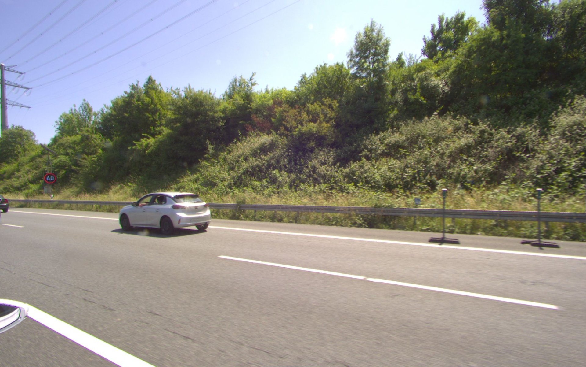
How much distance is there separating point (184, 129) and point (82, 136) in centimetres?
2651

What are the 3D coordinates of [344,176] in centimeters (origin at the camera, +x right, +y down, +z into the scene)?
(306, -75, 1791)

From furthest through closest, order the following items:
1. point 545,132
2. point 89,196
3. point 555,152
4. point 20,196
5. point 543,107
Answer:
point 20,196
point 89,196
point 543,107
point 545,132
point 555,152

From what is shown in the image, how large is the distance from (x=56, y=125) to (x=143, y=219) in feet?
170

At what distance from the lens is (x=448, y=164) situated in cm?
1520

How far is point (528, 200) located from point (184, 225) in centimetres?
1201

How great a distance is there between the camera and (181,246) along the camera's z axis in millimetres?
8234

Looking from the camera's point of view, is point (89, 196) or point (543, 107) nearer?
point (543, 107)

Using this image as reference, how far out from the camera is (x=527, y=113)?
16.5 metres

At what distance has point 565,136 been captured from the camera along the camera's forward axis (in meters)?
13.6

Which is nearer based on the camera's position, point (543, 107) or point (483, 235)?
point (483, 235)

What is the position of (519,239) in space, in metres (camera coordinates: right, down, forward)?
(6.97, 1.49, 9.26)

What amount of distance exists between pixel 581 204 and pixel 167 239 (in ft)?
48.2

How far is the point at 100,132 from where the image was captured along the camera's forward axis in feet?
133

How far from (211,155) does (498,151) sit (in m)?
21.1

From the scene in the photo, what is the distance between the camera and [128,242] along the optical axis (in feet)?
28.9

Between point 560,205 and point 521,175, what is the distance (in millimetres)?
2484

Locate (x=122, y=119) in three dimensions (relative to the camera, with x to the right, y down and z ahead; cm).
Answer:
(-1955, -770, 3434)

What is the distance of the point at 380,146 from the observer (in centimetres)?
1939

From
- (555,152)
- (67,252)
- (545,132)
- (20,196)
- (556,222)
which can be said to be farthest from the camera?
(20,196)

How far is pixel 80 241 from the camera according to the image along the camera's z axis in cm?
906

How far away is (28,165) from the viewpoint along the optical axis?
47.5 metres

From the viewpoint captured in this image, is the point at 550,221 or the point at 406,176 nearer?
the point at 550,221
